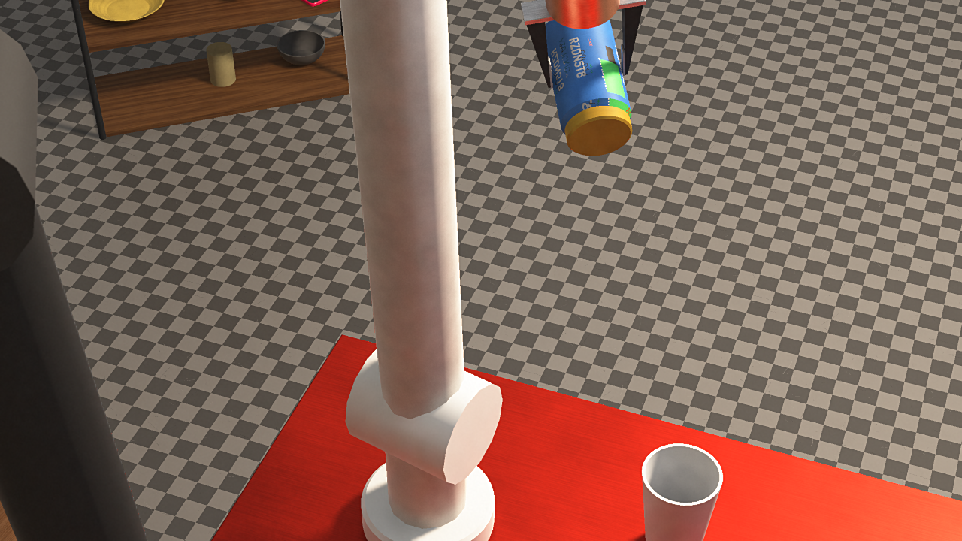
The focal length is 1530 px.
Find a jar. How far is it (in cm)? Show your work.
Location: (588, 88)
Endpoints: (553, 92), (623, 78)
Size in the image = sqrt((623 - 553)**2 + (92 - 78)**2) = 71 px
Actual size ~ 6.5 cm
Distance = focal length * actual size / size in the image = 1530 * 6.5 / 71 = 140.1 cm
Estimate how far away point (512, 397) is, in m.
1.620
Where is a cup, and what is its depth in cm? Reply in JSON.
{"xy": [679, 484], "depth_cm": 145.8}
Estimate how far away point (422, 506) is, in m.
1.424
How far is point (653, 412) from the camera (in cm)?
254.8
